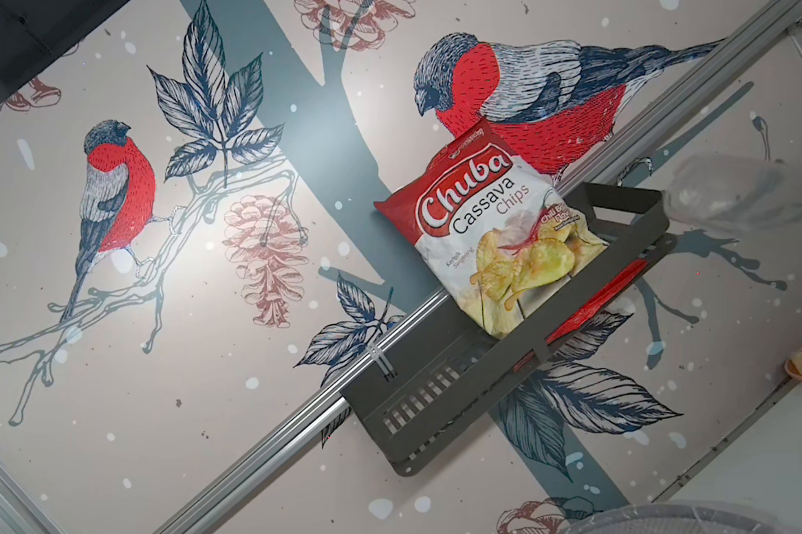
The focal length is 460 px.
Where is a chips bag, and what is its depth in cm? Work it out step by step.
Location: (485, 219)
Opposite edges: (432, 158), (551, 295)
Size in pixels = sqrt((551 - 432)^2 + (295 - 158)^2) = 181 px
Real size: about 22.3 cm
Depth = focal length * real size / size in pixels = 460 * 22.3 / 181 = 56.7 cm
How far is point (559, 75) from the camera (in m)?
0.64
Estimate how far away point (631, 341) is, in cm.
68.6
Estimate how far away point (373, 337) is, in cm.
65.0
